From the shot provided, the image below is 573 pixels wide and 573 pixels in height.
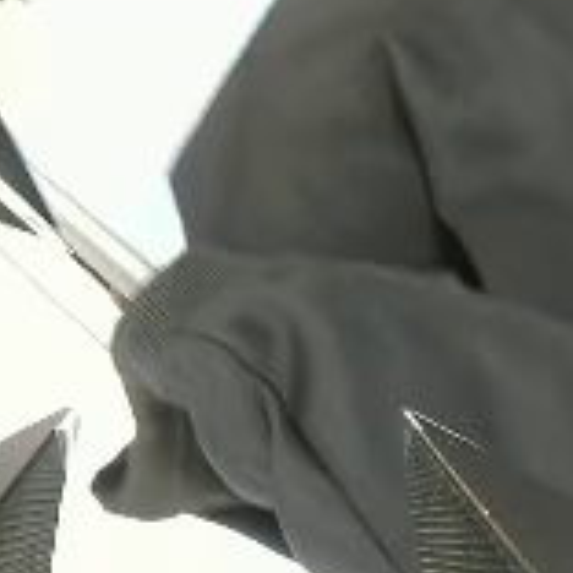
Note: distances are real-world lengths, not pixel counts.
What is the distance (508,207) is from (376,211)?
0.079 m

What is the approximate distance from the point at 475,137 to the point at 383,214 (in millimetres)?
70

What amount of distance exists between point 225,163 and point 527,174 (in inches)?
7.51

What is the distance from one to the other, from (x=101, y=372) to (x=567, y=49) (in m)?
0.361

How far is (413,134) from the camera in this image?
519 millimetres

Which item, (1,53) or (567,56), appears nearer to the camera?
(567,56)

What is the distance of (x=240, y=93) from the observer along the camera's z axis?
0.565 metres

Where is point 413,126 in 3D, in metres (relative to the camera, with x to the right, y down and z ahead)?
(0.075, -0.095, 0.514)

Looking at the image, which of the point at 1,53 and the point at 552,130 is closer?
the point at 552,130

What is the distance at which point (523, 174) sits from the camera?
47.9cm

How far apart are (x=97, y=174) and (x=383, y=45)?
0.234 metres

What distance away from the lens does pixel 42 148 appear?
2.141 feet

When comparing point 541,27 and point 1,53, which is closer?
point 541,27

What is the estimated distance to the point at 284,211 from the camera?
54.0 centimetres

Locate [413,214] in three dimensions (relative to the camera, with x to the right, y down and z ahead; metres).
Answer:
(0.076, -0.043, 0.521)

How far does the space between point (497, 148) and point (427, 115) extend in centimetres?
4.5

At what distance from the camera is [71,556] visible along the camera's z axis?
58.9 centimetres

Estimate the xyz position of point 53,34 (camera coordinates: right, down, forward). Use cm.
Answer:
(-18.2, -19.6, 66.1)

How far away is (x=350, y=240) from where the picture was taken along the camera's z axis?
0.525 metres

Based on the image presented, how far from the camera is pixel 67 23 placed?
657 millimetres

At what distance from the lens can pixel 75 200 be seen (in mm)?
632
